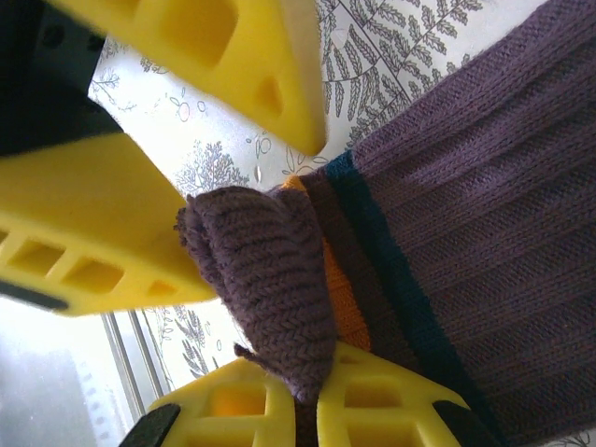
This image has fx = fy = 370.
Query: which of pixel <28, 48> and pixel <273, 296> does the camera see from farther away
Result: pixel <28, 48>
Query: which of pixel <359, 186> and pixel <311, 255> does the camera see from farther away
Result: pixel <359, 186>
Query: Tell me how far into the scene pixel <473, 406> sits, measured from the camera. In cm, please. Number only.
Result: 8.9
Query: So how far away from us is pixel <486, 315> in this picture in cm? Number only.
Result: 8.6
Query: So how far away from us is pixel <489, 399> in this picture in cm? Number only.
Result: 8.7
